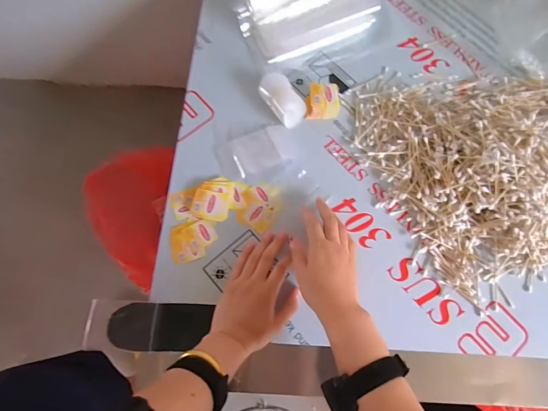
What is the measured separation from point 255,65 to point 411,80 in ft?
0.928

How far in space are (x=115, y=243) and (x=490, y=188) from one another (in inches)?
29.64

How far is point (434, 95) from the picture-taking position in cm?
52.6

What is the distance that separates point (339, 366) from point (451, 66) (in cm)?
55.2

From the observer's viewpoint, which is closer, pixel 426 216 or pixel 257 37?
pixel 426 216

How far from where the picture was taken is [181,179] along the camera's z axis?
50.9 cm

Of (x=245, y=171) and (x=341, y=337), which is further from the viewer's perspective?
(x=245, y=171)

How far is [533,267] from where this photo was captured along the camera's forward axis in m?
0.425

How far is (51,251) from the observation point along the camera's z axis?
616mm

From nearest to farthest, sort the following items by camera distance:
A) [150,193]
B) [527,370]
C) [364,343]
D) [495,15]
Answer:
[364,343]
[527,370]
[495,15]
[150,193]

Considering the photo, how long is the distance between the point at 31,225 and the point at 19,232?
28mm

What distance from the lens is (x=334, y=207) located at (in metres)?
0.483

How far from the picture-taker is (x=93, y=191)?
0.720 meters

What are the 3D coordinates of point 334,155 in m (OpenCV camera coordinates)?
(0.102, -0.082, 0.510)

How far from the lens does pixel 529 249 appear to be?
41.8cm

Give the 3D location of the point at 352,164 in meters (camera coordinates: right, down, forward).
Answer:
(0.131, -0.068, 0.504)

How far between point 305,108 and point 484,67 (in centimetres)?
35.7

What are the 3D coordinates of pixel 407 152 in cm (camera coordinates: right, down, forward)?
(21.9, -8.7, 48.8)

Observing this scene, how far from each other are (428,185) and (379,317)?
21.4cm

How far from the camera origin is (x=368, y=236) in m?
0.466

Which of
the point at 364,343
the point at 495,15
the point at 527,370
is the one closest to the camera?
the point at 364,343

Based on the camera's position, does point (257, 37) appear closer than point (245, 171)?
No

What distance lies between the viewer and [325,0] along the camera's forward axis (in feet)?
1.904
